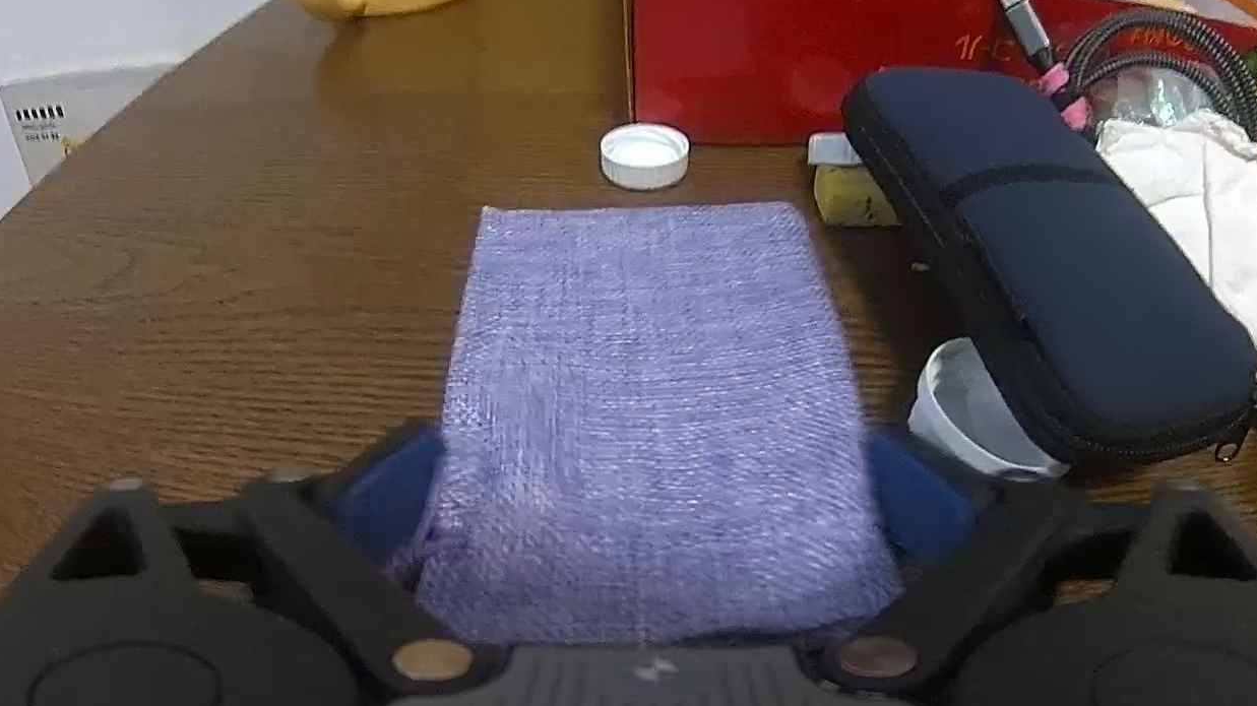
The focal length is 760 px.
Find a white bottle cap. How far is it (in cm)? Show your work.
Position in the image: (643, 153)
Edge pixels: (599, 157), (689, 157)
Size in pixels = 689 - 599 = 90 px
Real size ≈ 3.0 cm
Distance from the camera = focal length * real size / size in pixels = 760 * 3.0 / 90 = 25.3 cm
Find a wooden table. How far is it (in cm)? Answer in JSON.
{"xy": [205, 235], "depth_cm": 23.5}
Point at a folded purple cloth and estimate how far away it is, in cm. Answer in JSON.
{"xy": [651, 406], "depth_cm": 17.0}
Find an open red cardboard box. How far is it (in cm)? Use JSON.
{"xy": [815, 52], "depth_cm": 25.4}
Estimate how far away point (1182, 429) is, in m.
0.12
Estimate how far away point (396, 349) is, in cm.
19.1
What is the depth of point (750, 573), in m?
0.13
